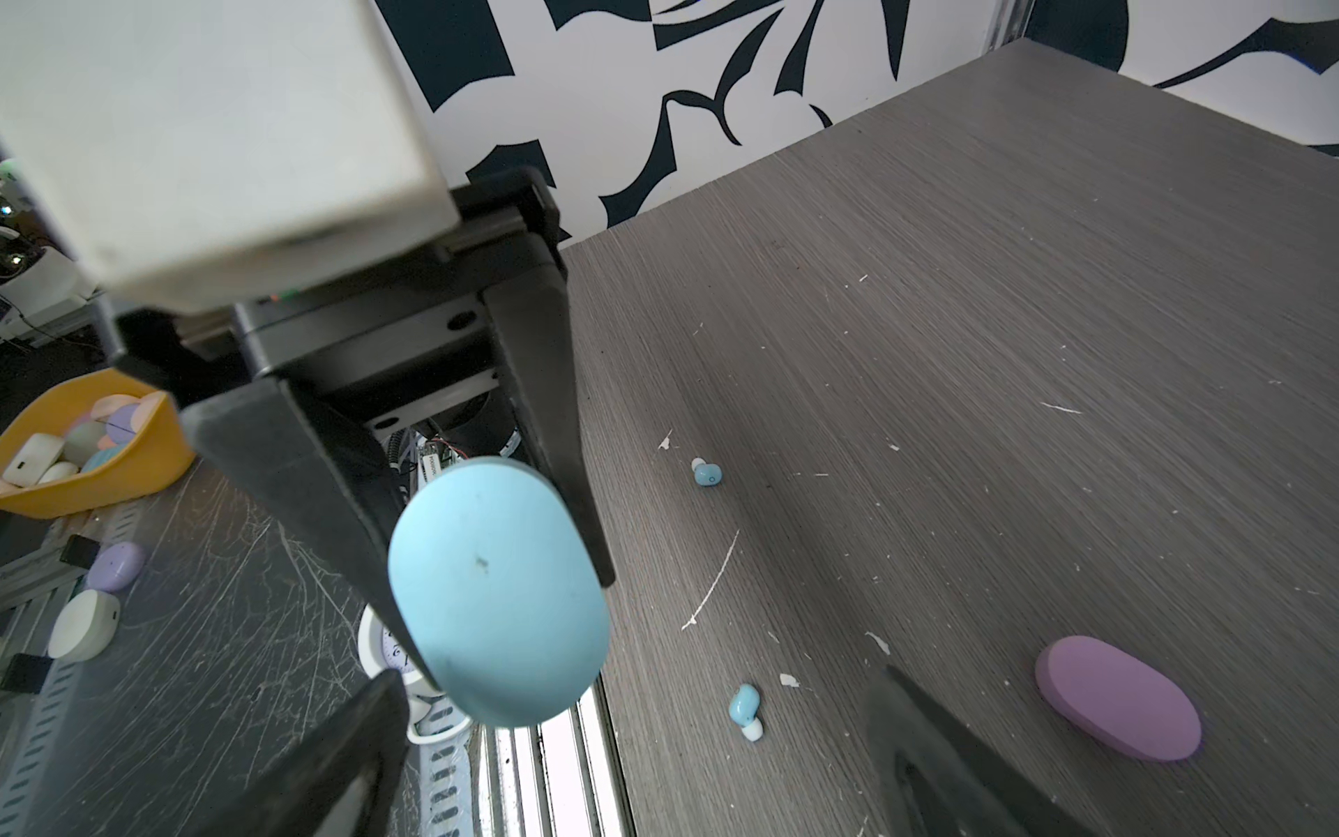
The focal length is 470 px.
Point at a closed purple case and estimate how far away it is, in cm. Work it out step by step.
Pixel: (1117, 698)
Edges: (1096, 739), (1142, 662)
Apparent size = √((1142 − 1096)² + (739 − 662)²) = 90 px
Physical size ≈ 4.3 cm
Distance from the camera = focal length × physical size ÷ apparent size = 470 × 4.3 ÷ 90 = 22.5 cm
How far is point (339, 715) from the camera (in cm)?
7.7
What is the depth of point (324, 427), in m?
0.11
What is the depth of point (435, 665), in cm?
10.2
